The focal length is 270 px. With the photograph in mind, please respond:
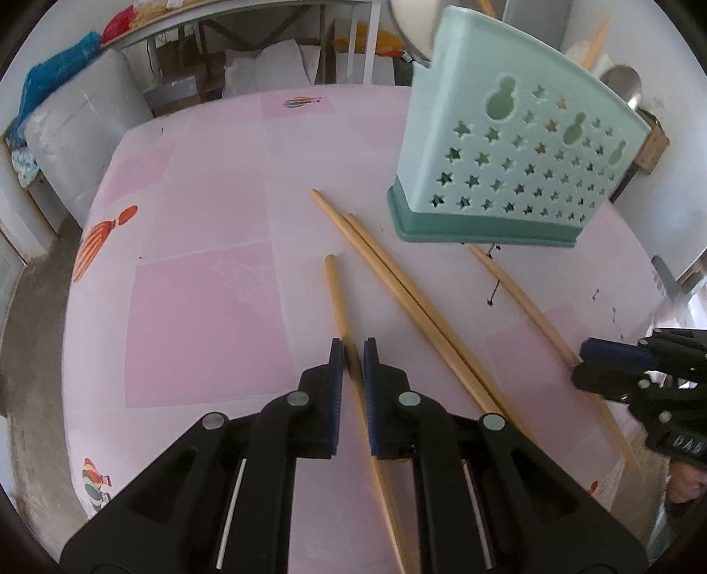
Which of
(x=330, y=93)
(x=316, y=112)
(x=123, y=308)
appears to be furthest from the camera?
(x=330, y=93)

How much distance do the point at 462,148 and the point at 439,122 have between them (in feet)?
0.065

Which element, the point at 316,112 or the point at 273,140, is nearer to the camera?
the point at 273,140

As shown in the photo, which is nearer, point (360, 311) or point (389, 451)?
point (389, 451)

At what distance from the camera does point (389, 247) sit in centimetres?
16.9

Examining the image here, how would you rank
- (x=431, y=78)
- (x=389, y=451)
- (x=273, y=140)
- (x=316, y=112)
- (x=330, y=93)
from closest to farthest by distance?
(x=389, y=451) < (x=431, y=78) < (x=273, y=140) < (x=316, y=112) < (x=330, y=93)

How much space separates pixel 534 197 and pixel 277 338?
0.181 m

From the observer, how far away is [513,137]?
0.360 ft

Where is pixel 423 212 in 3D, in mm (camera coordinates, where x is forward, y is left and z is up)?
(157, -42, 45)

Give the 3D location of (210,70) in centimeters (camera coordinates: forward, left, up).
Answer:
(93.2, 74.6, 112.0)

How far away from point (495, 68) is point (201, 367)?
0.646ft

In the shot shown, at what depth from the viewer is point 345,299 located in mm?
147

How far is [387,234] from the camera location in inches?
6.91

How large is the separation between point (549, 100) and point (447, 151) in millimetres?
67

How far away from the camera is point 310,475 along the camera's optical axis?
97 millimetres

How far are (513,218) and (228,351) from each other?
0.195 meters

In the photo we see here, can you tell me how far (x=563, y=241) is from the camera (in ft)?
0.613

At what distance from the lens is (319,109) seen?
285 millimetres

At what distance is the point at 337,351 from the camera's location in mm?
109

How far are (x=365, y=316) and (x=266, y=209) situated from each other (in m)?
0.103

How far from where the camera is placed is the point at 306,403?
0.075m

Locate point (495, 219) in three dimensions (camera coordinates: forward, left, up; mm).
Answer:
(163, -96, 45)

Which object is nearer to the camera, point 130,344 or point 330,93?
point 130,344
